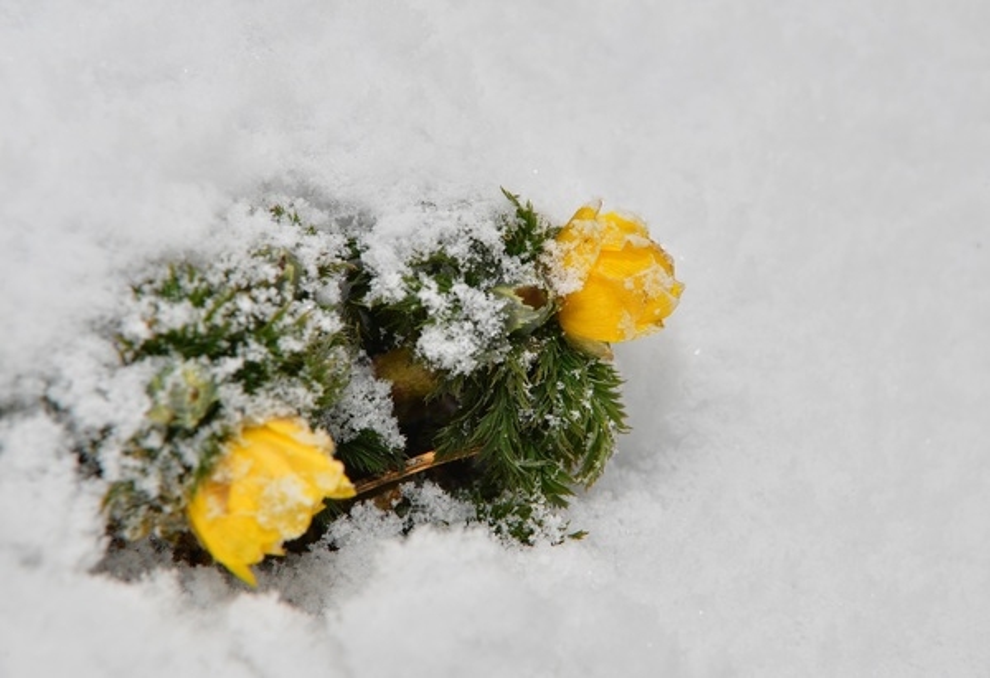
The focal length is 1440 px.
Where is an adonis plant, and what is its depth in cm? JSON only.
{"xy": [375, 371], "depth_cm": 30.4}
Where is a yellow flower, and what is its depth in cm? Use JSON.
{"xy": [264, 492], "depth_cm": 24.7}
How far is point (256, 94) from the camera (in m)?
0.30
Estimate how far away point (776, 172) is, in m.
0.35
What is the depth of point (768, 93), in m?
0.35
